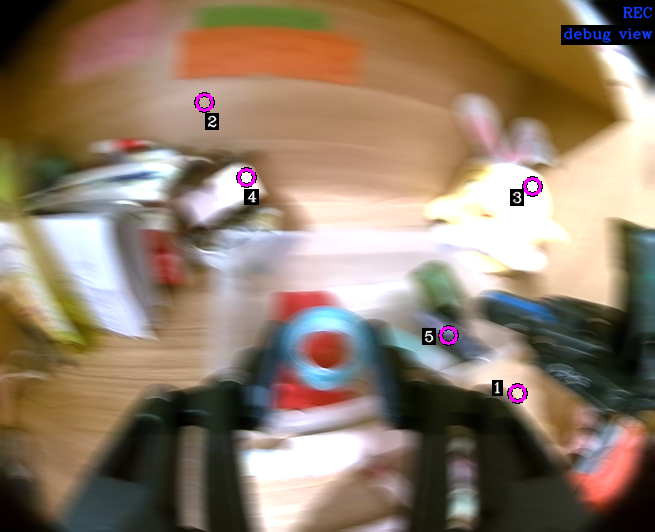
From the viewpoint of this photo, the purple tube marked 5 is 23cm away.
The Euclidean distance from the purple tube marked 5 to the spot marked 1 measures 12cm.
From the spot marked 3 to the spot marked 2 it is 45cm.
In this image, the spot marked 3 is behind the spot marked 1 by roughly 7cm.
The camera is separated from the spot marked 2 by 21cm.
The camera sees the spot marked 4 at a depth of 23cm.
